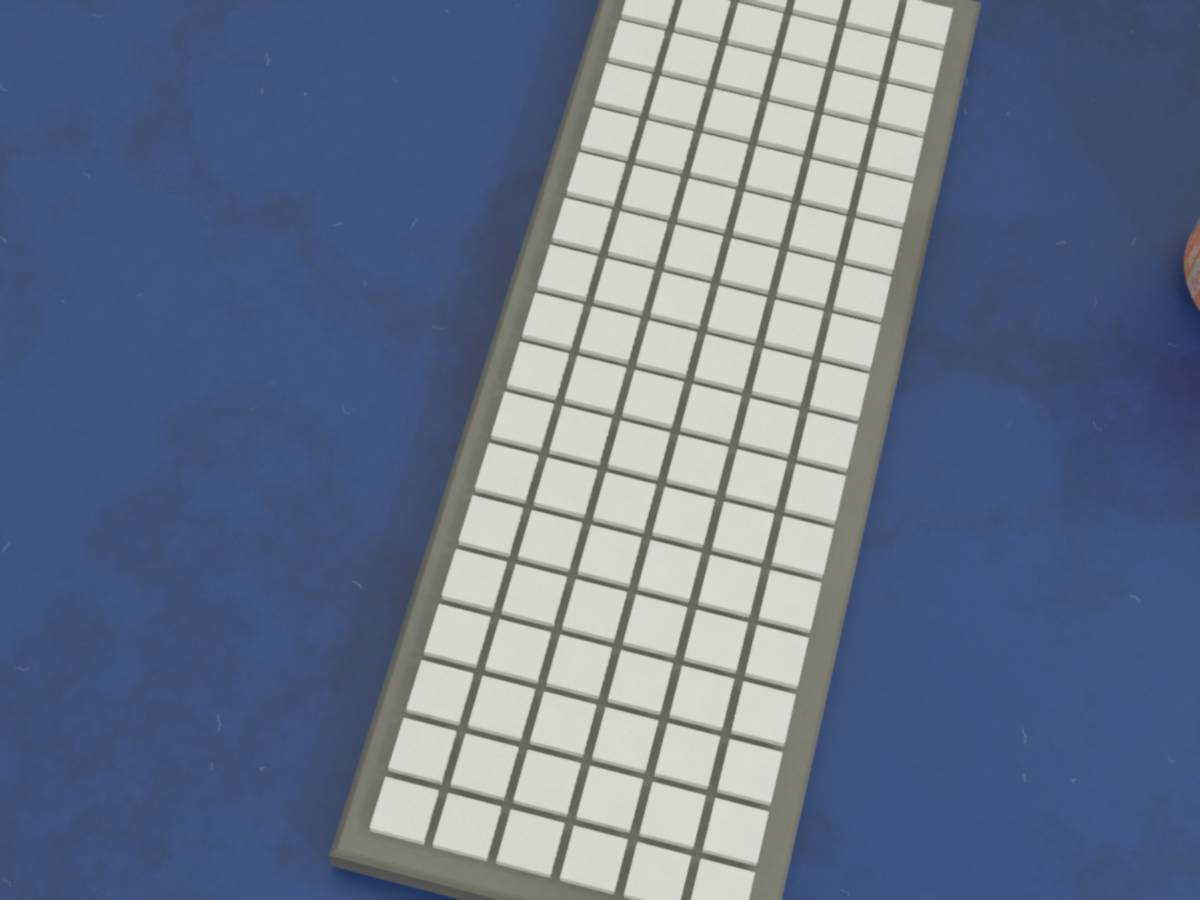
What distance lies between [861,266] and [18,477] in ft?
0.92

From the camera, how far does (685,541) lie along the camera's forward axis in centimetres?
74.2

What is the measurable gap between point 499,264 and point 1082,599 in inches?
8.68

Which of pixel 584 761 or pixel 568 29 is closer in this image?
pixel 584 761

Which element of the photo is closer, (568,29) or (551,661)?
(551,661)

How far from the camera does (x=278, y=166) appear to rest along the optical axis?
0.81 metres

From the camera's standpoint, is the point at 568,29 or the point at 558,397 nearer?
the point at 558,397

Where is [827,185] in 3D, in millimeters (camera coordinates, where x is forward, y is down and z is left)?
(803, -89, -76)

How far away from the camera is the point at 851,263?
2.600 ft

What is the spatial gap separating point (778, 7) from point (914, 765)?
0.28 m

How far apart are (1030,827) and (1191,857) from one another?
0.05 metres

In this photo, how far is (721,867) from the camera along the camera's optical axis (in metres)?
0.69

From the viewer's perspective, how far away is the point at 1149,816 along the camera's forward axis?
72.5 centimetres

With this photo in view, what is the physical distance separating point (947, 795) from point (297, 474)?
0.23 meters

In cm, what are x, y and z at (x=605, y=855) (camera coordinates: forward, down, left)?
(69.3, 11.7, -0.2)

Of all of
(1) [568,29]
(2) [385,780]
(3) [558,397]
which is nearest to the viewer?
(2) [385,780]

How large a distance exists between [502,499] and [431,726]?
79 mm

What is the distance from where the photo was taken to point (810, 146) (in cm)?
81.4

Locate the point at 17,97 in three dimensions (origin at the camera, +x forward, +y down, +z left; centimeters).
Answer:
(82.2, -12.1, 20.0)

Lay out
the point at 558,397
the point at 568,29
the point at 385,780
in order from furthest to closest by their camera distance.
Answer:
the point at 568,29 → the point at 558,397 → the point at 385,780

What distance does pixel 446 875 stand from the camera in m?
0.69

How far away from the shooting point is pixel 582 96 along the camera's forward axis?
818 millimetres

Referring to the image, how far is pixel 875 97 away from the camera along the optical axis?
32.45 inches
